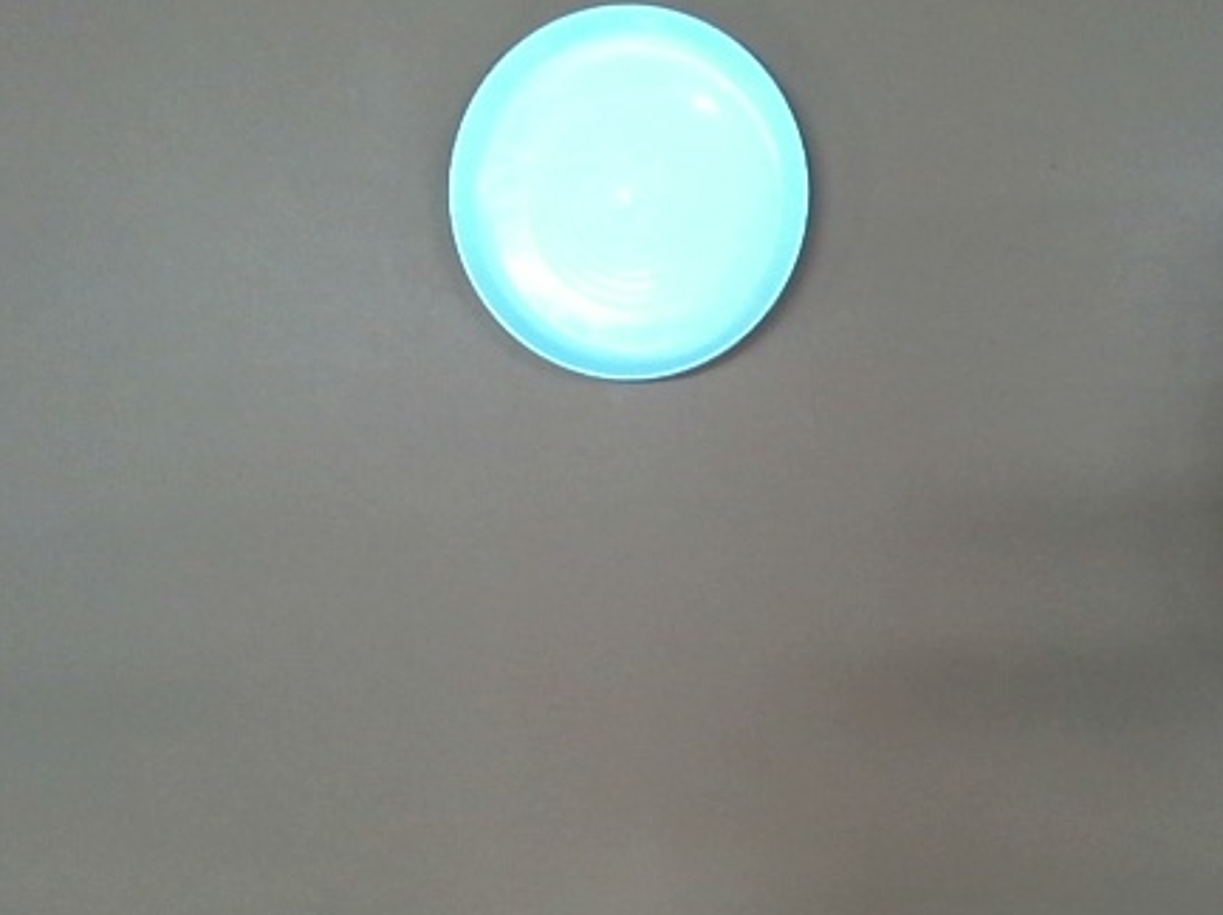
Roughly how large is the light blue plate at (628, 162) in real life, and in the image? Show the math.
True size: about 18.6 cm
Edge pixels: (629, 7), (629, 379)
Apparent size = 379 - 7 = 372 px
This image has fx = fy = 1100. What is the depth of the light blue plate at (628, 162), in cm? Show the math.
Distance = focal length * true size / apparent size = 1100 * 18.6 / 372 = 55.0 cm
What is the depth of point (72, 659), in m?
0.630
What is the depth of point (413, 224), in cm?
58.1
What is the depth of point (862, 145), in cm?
56.5
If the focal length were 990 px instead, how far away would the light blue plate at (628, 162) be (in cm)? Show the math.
Distance = focal length * true size / apparent size = 990 * 18.6 / 372 = 49.5 cm
